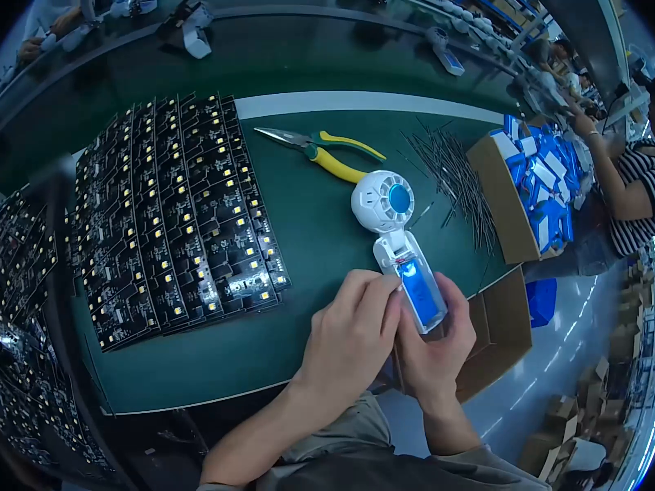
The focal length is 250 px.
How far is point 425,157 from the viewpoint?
1.073 feet

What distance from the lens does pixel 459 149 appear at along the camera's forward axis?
14.00 inches

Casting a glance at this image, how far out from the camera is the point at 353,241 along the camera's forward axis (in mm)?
262

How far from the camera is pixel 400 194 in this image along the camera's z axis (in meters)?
0.23

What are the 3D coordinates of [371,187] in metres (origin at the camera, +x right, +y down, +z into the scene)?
(0.040, -0.053, 0.226)

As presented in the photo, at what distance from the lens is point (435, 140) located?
1.127ft

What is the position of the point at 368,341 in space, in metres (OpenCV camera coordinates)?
(0.028, 0.067, 0.167)

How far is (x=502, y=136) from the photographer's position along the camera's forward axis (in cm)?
28.8

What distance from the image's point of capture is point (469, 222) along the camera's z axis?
0.33 metres

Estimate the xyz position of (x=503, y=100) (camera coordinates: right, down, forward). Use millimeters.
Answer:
(305, -254, 304)

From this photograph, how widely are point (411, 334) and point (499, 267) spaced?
0.22 metres

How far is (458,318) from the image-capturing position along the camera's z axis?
21.0 cm

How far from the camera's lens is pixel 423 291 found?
0.25 meters
